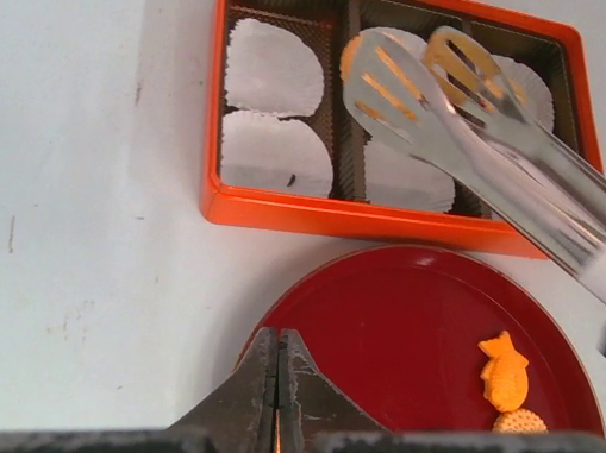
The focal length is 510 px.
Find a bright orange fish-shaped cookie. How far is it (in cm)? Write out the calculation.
Pixel: (504, 372)
Edge pixels: (502, 333), (507, 411)
Apparent size = √((507 - 502)² + (411 - 333)²) = 78 px
True size ≈ 6.1 cm
Depth = focal length · true size / apparent size = 510 · 6.1 / 78 = 39.9 cm
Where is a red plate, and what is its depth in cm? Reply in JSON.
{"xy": [395, 308], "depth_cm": 39.4}
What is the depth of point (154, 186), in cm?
37.2
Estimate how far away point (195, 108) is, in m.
0.396
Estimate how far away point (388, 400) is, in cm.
37.5
